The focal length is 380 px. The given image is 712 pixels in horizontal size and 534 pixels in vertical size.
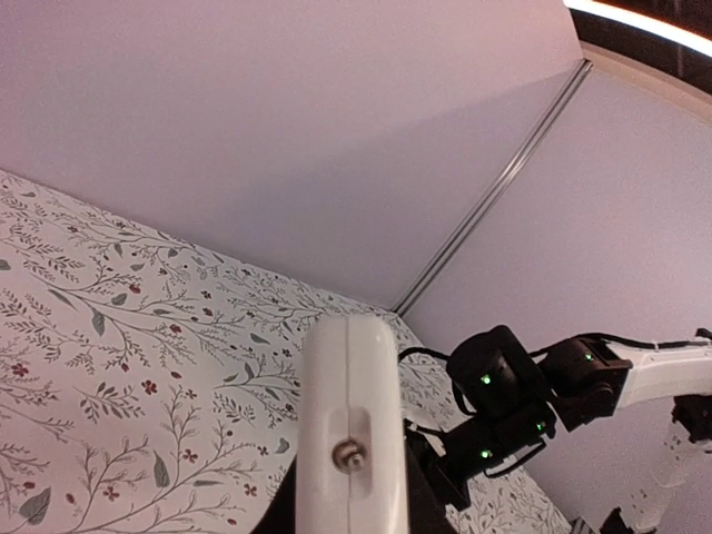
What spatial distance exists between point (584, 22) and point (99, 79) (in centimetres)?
318.9

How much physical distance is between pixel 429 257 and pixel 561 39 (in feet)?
2.32

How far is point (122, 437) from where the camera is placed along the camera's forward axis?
25.1cm

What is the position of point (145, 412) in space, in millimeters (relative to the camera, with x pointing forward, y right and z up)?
(289, -187, -135)

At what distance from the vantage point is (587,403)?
0.915 feet

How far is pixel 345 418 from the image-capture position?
0.06 m

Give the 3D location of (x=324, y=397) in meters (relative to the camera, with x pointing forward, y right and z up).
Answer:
(0.058, -0.005, -0.022)

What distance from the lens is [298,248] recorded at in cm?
76.4

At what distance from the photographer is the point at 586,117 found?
2.784ft

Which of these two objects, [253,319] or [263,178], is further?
[263,178]

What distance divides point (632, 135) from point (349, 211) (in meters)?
0.76

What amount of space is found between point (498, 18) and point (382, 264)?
0.64m

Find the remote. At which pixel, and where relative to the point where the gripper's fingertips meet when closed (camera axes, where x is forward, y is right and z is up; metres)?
(348,378), offset (-0.034, -0.001, 0.033)

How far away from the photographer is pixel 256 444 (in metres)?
0.35

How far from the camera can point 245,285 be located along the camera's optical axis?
0.62 meters

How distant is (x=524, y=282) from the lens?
872 mm

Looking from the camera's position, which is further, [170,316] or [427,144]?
[427,144]

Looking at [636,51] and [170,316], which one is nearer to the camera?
[170,316]
